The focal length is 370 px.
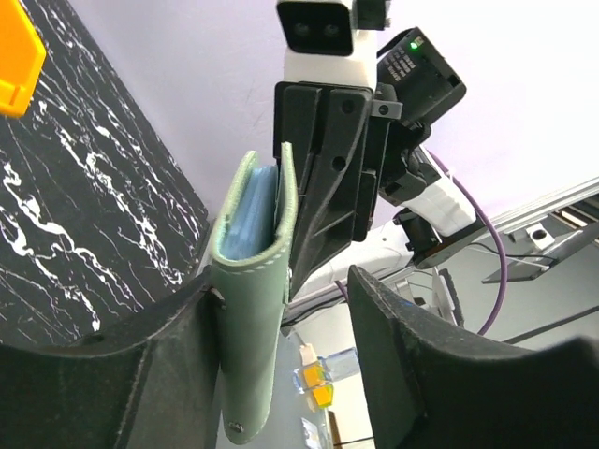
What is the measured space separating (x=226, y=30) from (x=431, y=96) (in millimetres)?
513

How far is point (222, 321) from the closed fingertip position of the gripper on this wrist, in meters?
0.043

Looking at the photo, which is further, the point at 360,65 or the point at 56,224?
the point at 56,224

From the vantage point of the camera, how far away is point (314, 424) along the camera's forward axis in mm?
817

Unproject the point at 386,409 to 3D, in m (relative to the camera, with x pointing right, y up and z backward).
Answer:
(0.022, -0.044, -0.087)

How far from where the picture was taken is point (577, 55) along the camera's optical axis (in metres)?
0.685

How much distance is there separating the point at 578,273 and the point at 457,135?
10.125ft

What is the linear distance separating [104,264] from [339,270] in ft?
1.023

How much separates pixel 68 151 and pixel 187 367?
0.440 meters

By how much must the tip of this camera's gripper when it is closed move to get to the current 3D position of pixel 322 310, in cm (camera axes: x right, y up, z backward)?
(7.6, -18.6, -76.0)

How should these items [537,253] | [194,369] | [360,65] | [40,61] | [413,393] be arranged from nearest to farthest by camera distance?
[413,393]
[194,369]
[360,65]
[40,61]
[537,253]

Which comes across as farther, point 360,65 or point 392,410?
point 360,65

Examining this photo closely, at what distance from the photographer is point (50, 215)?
0.362 m

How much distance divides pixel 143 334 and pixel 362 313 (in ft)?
0.215

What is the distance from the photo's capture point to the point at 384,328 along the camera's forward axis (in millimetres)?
90

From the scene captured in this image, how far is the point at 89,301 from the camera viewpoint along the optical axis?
0.361 m

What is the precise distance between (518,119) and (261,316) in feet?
2.690

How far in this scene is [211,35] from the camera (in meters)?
0.660

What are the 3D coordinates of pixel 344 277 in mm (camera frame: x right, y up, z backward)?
(79, -76, -559)

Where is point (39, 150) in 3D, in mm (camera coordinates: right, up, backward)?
(-271, 83, -388)

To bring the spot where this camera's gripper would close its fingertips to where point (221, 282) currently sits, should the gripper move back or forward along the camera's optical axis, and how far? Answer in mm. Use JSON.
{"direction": "back", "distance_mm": 47}

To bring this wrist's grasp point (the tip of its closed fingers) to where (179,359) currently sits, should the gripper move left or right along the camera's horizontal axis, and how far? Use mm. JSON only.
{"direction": "left", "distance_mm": 24}

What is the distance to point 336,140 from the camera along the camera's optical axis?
0.694ft

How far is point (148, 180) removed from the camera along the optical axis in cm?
59.4

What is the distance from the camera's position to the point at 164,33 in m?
0.656

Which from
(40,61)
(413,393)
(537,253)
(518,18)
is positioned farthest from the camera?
(537,253)
